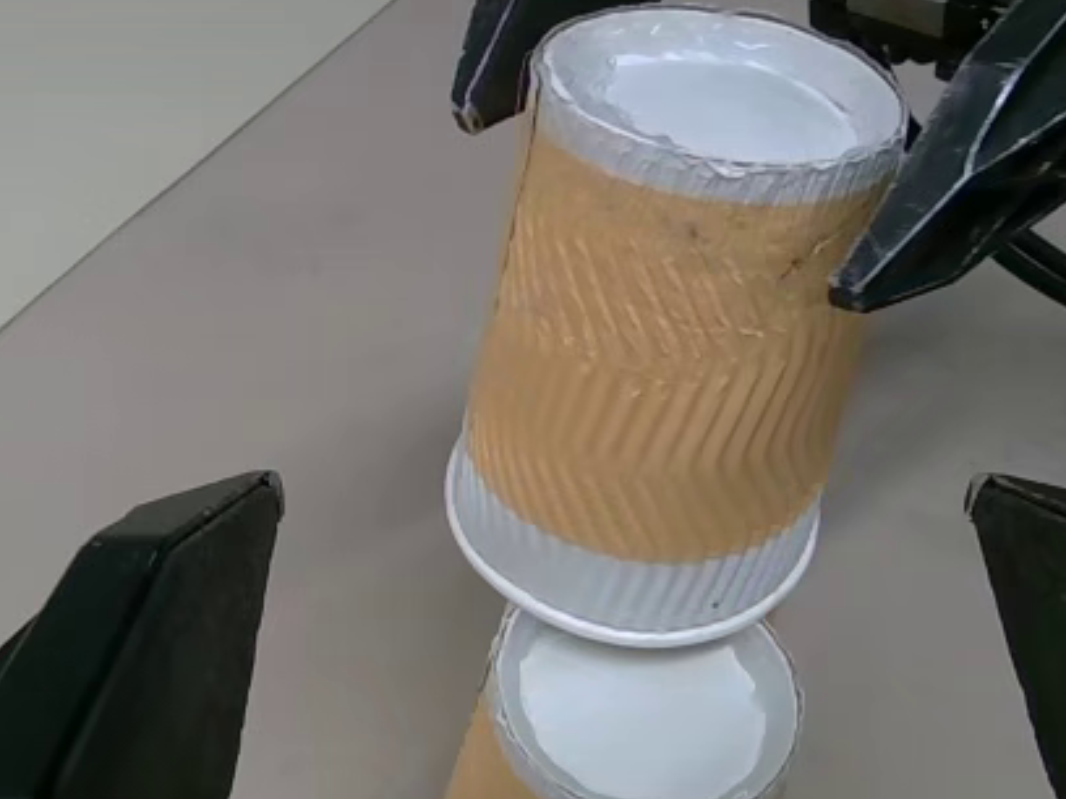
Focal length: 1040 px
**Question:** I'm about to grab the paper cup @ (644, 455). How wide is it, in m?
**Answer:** 0.052 m

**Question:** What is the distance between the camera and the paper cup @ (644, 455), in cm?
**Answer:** 15.1 cm

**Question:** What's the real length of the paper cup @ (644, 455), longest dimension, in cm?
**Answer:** 9.7 cm

